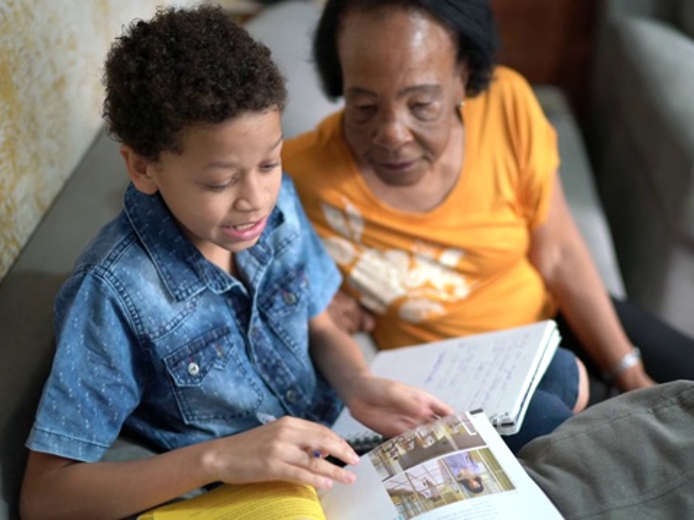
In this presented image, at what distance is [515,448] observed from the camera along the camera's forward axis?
1153 millimetres

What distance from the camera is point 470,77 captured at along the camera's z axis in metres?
1.35

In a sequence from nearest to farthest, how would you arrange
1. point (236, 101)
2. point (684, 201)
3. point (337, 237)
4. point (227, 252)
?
point (236, 101)
point (227, 252)
point (337, 237)
point (684, 201)

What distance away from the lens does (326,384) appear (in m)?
1.21

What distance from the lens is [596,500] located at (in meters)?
0.89

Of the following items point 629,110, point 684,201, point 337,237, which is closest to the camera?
point 337,237

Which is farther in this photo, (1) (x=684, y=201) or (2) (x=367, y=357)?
(1) (x=684, y=201)

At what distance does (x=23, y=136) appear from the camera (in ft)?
4.00

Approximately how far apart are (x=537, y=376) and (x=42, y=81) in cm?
79

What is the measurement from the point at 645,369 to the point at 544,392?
0.33 meters

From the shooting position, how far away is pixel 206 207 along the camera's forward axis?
3.06ft

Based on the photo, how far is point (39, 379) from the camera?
1.05 m

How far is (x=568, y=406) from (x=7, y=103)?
85 cm

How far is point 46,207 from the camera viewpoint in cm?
130

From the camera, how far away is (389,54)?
1.18 meters

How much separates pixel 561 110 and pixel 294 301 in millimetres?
1358

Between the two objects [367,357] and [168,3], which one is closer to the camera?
[367,357]

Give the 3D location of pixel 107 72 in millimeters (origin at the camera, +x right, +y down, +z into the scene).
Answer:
(-241, -189, 921)

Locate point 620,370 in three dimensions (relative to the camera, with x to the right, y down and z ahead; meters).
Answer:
(0.44, 0.18, 1.42)

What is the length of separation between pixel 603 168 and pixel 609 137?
4.0 inches

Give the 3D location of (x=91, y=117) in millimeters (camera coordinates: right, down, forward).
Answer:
(-411, -230, 1477)

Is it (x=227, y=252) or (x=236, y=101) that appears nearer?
(x=236, y=101)

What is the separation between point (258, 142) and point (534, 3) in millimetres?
1644
